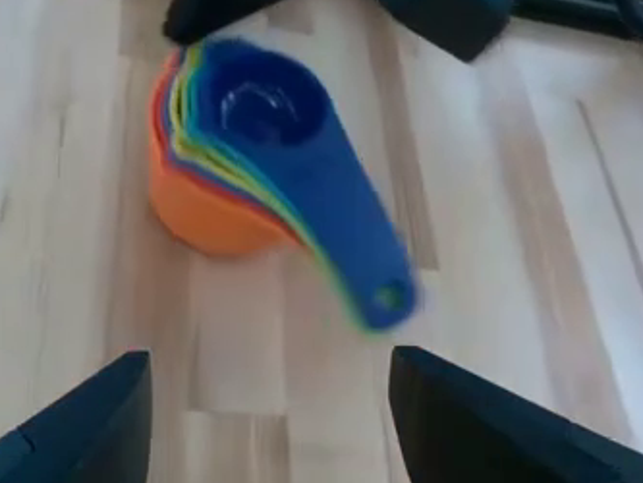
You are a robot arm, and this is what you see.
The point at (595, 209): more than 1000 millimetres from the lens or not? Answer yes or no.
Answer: No
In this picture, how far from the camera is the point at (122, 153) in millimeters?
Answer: The depth of the point at (122, 153) is 312 millimetres.
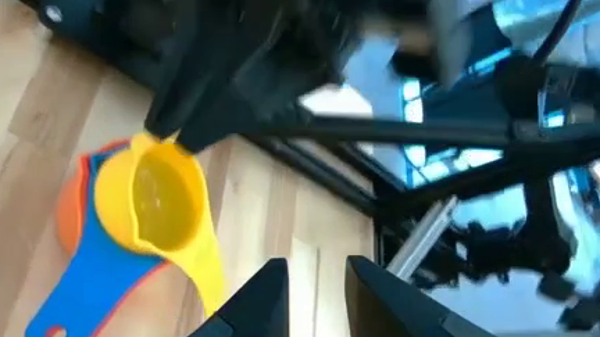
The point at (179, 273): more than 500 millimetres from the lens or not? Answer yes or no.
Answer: No
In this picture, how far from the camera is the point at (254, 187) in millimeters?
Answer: The depth of the point at (254, 187) is 457 millimetres.
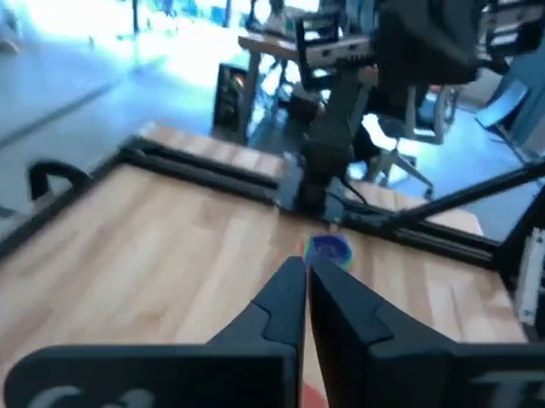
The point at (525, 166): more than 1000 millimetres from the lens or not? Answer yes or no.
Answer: No
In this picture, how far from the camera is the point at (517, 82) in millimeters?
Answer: The depth of the point at (517, 82) is 3736 millimetres.
